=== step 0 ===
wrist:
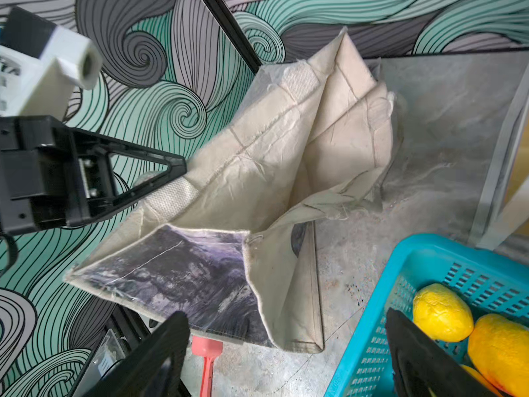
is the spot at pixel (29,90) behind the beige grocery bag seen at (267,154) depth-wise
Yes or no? no
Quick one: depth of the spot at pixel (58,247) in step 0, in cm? 50.4cm from the camera.
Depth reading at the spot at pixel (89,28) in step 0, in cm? Approximately 44.8cm.
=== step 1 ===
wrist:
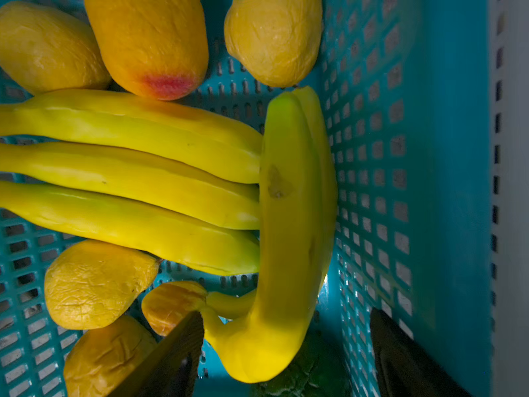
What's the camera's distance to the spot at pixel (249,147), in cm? The spot at pixel (249,147) sits about 13.1cm away.
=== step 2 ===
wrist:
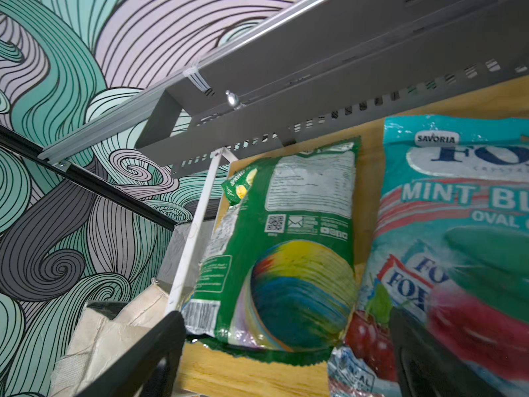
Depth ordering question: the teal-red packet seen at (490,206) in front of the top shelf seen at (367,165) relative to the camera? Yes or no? yes
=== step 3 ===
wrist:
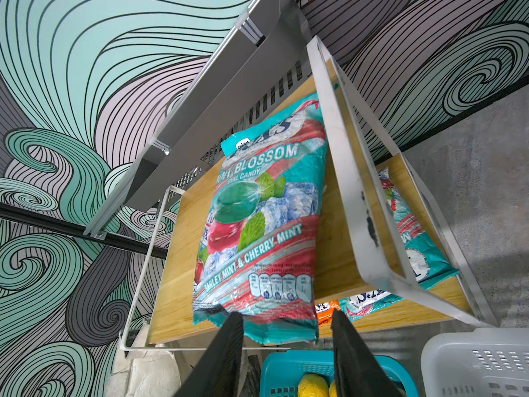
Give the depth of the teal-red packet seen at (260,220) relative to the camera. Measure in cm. 13.9cm, roughly.
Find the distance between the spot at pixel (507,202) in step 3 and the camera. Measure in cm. Maybe 31.1cm.
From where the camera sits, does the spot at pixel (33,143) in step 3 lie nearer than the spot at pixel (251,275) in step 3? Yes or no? no
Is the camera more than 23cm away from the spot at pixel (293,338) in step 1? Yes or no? no
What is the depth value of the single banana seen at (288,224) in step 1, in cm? 9.0cm from the camera.
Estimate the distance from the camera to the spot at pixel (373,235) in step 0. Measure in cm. Its depth is about 33.4cm.
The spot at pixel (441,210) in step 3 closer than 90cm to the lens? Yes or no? yes
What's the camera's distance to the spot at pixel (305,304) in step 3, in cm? I'd say 10.8cm.
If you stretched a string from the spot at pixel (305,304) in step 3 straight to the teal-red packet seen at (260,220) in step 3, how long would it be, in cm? Approximately 5.2cm.
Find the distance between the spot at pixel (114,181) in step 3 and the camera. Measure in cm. 62.8cm from the camera.
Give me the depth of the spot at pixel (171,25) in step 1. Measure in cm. Somewhere near 11.5cm.
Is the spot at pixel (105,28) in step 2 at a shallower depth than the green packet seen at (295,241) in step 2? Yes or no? no
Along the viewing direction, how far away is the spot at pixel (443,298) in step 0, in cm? Somewhere near 22.5cm.
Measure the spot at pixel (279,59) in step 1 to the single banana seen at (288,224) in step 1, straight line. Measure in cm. Around 8.3cm, point to point.
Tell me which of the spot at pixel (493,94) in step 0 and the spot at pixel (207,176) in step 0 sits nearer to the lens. That's the spot at pixel (207,176) in step 0.
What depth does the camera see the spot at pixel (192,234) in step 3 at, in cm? Its depth is about 29.2cm.
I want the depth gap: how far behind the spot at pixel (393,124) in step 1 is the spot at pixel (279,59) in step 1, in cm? Something like 4.4cm.
